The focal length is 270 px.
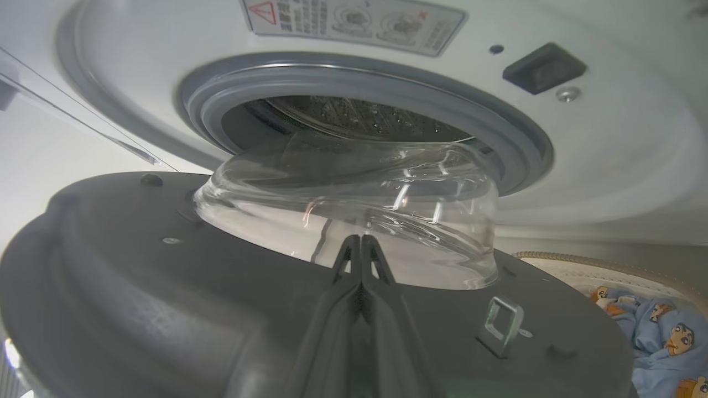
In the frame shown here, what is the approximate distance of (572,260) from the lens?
0.378m
